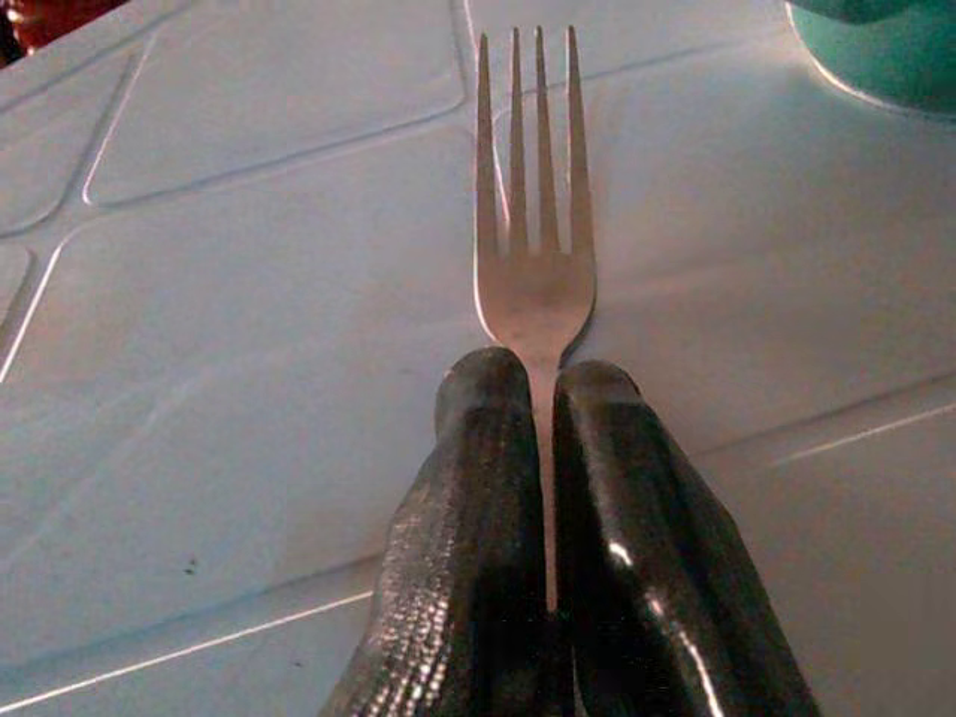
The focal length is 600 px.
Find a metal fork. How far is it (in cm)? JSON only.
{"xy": [532, 295], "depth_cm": 11.6}
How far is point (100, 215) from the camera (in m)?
0.142
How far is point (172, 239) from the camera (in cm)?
13.5
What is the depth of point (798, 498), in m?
0.085
